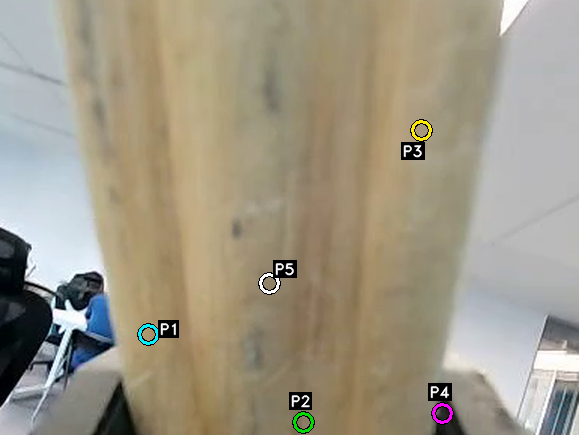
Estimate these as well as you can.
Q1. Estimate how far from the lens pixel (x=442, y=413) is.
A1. 6.3 cm

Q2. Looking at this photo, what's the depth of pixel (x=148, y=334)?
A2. 6.1 cm

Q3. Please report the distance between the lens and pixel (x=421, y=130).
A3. 5.5 cm

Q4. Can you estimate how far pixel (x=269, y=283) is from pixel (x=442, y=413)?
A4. 3.2 cm

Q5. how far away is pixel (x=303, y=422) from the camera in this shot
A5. 6.0 cm

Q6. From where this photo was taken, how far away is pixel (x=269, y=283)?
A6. 5.8 cm

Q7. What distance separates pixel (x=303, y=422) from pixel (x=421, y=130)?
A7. 4.1 cm

